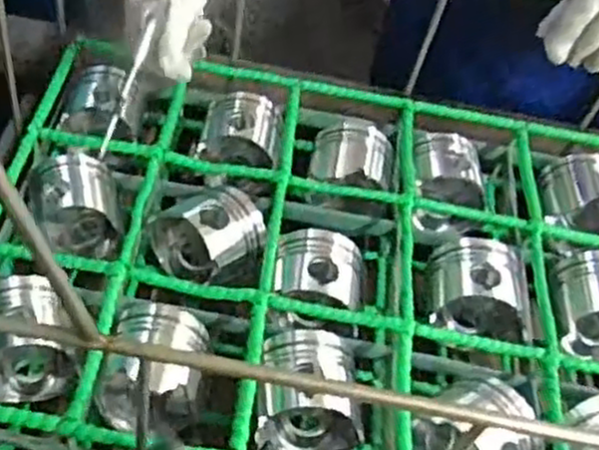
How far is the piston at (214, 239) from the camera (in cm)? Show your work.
Edge pixels: (148, 232), (266, 232)
Physical size ≈ 11.9 cm
Apparent size = 266 − 148 = 118 px
Focal length ≈ 740 px
Depth = focal length × physical size ÷ apparent size = 740 × 11.9 ÷ 118 = 74.6 cm
